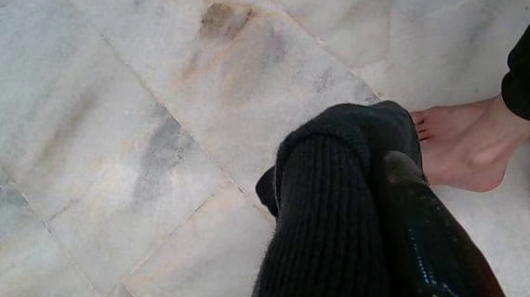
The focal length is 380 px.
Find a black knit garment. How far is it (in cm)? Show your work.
Position in the image: (321, 252)
Opposite edges: (262, 265), (384, 265)
Span in pixels = 384 - 262 = 122 px
Actual span: about 2.1 cm
Distance from the camera = focal length * actual span / span in pixels = 380 * 2.1 / 122 = 6.5 cm
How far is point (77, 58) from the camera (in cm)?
78.0
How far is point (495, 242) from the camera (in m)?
0.649
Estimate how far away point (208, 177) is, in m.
0.699
